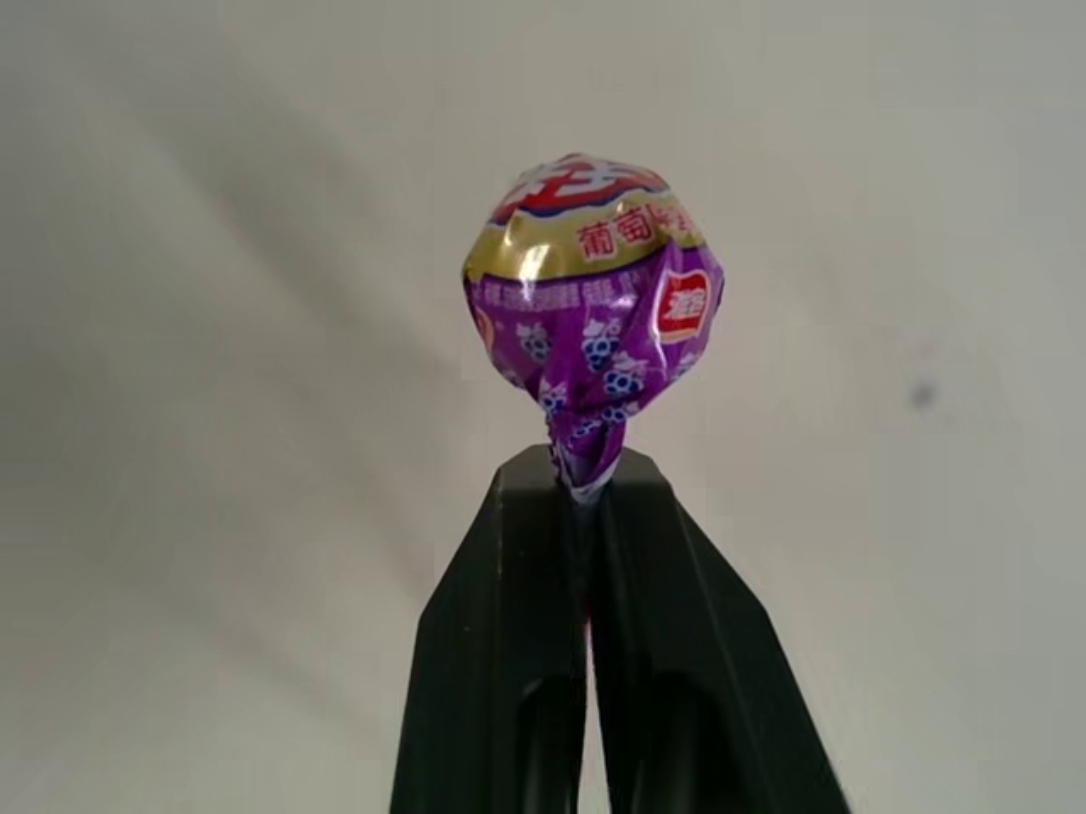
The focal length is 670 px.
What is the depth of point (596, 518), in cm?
7.8
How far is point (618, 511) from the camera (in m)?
0.076
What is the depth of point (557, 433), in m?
0.075
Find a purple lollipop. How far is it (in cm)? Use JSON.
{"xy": [593, 307], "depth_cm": 7.0}
